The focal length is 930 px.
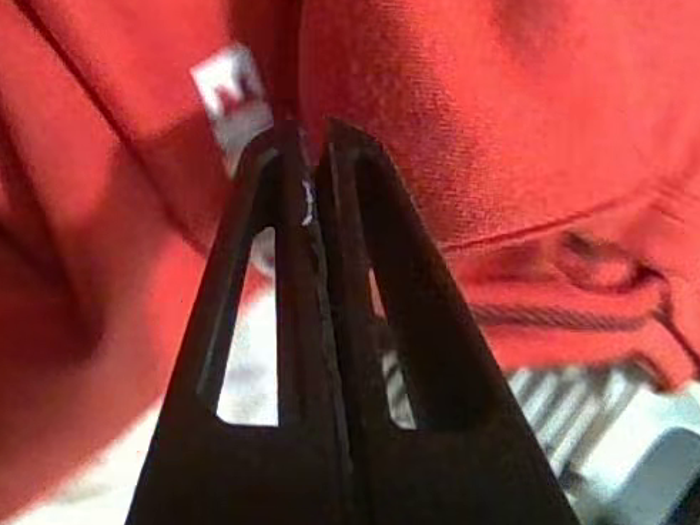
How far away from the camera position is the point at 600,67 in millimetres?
138

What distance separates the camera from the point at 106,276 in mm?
133

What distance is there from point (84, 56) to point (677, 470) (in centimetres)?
42.3

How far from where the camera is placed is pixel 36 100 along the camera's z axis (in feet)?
0.40

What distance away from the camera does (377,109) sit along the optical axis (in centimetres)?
13.1

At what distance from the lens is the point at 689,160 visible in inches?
6.30

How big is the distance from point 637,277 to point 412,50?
0.09m

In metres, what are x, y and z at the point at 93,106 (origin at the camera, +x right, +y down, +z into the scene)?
(-0.036, -0.022, 0.126)

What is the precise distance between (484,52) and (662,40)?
0.03m

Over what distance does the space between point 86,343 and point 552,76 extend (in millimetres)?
76

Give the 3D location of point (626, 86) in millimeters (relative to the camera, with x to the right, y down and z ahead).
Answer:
(39, -26, 141)

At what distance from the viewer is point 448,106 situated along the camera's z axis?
0.424 feet

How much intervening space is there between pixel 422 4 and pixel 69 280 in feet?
0.20

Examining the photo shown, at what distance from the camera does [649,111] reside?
0.478ft

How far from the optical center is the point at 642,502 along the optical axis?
1.543ft

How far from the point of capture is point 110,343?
13.7cm

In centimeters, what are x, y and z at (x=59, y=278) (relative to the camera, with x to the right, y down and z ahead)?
(-4.3, 0.2, 13.4)

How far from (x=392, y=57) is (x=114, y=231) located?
0.151 feet
